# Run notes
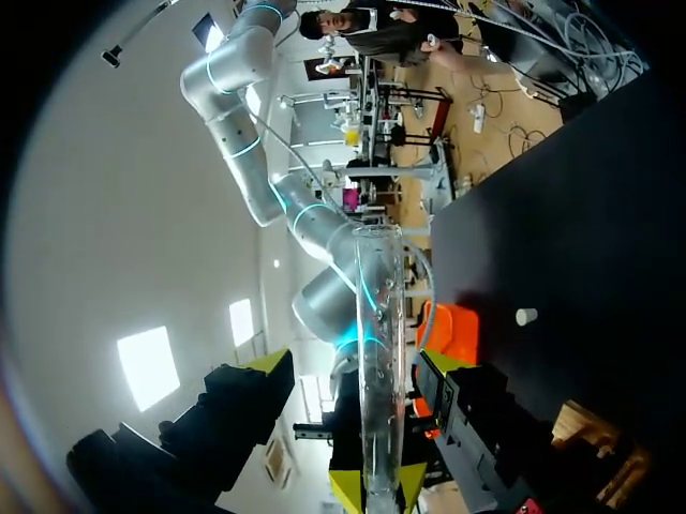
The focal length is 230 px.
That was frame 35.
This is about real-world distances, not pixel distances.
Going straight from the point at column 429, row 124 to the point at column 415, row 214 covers 141cm.
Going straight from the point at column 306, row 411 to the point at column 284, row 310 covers 306cm.
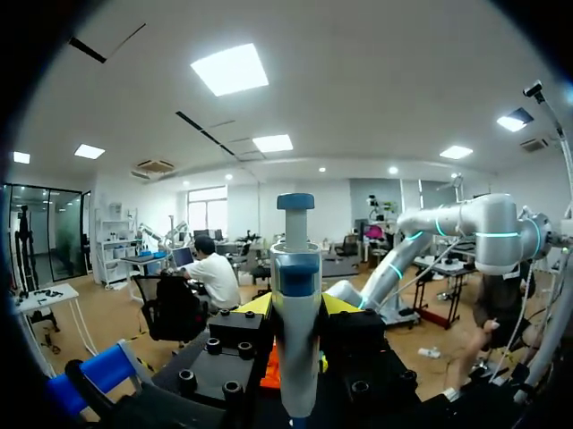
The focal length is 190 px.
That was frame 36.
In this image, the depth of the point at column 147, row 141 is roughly 212cm.
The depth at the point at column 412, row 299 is 246cm.
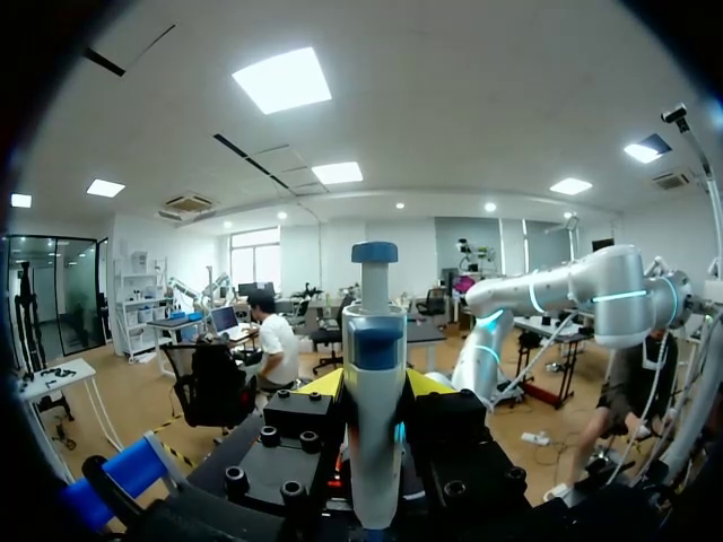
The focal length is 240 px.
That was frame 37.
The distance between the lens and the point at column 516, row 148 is 206cm.
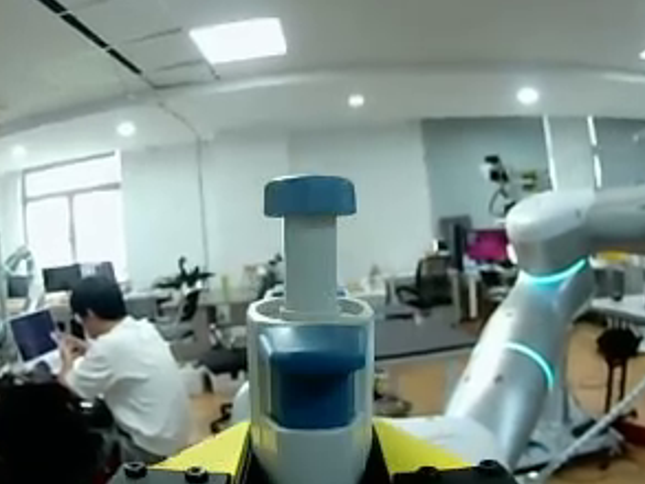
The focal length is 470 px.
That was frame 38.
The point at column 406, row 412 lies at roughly 235cm from the camera.
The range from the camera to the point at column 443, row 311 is 487cm.
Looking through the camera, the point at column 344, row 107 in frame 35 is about 437cm away.
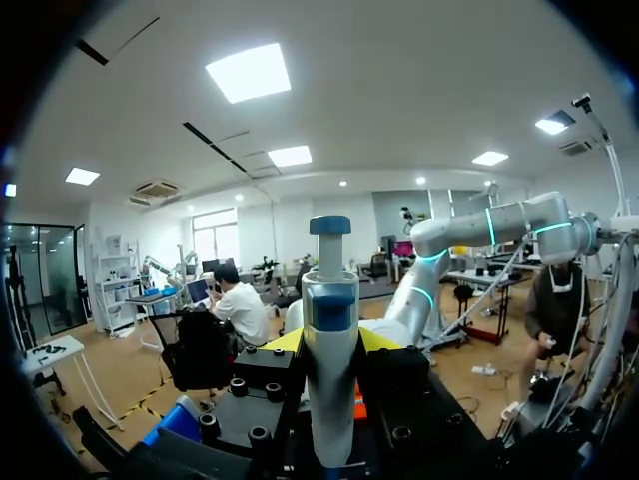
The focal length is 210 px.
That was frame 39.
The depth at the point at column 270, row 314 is 375cm.
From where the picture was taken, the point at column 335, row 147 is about 289cm away.
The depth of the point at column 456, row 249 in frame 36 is 250cm.
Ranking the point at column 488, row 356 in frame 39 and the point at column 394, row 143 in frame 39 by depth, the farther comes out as the point at column 394, row 143 in frame 39.
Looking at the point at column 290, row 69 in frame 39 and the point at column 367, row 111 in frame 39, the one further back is the point at column 367, row 111 in frame 39.
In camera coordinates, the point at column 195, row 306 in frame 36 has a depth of 119cm.
